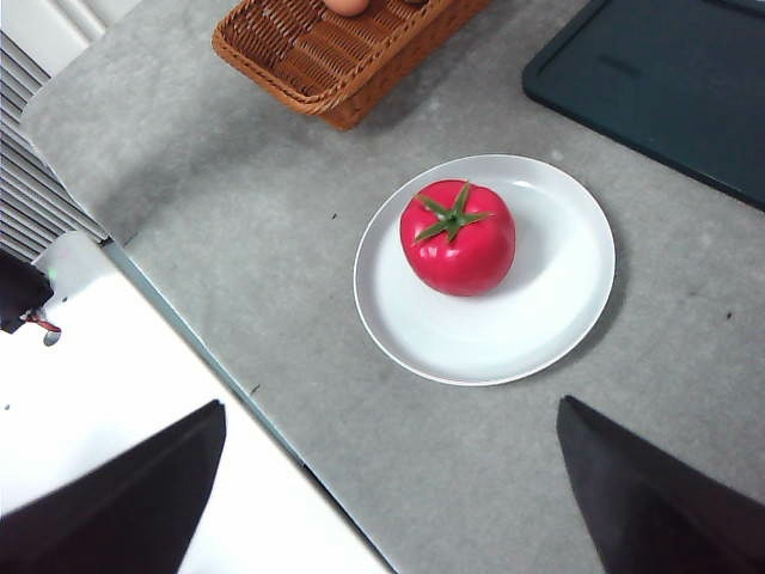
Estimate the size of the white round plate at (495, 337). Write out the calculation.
Actual span ≈ 18.3 cm
Edge pixels: (354, 270), (613, 270)
Apparent span = 613 - 354 = 259 px
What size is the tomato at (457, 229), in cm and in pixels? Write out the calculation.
Actual span ≈ 7.7 cm
Edge pixels: (457, 179), (457, 294)
Apparent span = 294 - 179 = 115 px
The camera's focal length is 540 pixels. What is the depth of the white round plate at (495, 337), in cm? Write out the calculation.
Depth = focal length · actual span / apparent span = 540 · 18.3 / 259 = 38.2 cm
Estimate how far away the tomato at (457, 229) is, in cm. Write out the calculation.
Depth = focal length · actual span / apparent span = 540 · 7.7 / 115 = 36.2 cm
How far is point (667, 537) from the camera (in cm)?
8.2
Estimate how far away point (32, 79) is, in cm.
132.8
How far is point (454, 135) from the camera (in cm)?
46.5
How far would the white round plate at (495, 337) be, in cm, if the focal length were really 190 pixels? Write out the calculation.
Depth = focal length · actual span / apparent span = 190 · 18.3 / 259 = 13.4 cm
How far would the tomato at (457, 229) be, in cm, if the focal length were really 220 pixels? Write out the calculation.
Depth = focal length · actual span / apparent span = 220 · 7.7 / 115 = 14.7 cm
